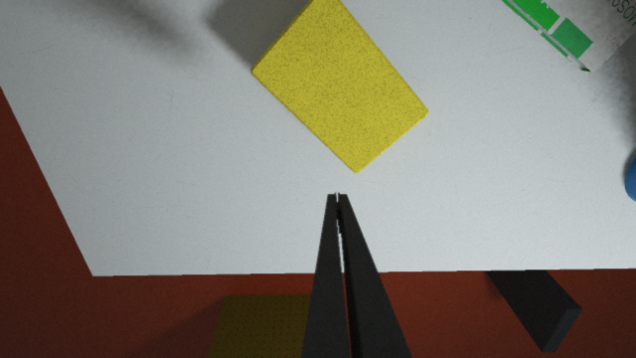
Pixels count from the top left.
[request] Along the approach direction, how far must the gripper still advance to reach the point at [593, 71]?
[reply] About 99 mm
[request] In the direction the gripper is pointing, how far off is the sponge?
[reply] About 65 mm
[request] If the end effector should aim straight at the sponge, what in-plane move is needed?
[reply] Right 3 mm / up 57 mm
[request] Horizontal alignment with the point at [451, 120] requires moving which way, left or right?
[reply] Right
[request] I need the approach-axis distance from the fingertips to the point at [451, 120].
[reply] About 108 mm
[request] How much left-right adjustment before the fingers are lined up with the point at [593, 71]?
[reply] Right 207 mm
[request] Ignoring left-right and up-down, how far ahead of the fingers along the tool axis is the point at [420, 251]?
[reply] About 106 mm
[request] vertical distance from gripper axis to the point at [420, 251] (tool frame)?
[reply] Down 134 mm
